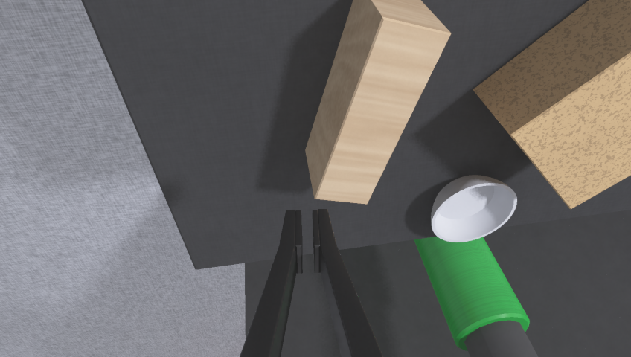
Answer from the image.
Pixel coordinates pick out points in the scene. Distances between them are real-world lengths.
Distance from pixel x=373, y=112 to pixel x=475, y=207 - 7in
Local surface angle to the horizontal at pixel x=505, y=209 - 72 deg
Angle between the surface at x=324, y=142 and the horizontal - 90 deg
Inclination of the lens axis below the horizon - 47 deg
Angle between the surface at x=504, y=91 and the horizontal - 90 deg
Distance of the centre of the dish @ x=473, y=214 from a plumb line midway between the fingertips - 7in
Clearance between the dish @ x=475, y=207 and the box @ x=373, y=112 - 3in
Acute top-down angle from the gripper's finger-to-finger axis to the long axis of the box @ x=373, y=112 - 74 deg
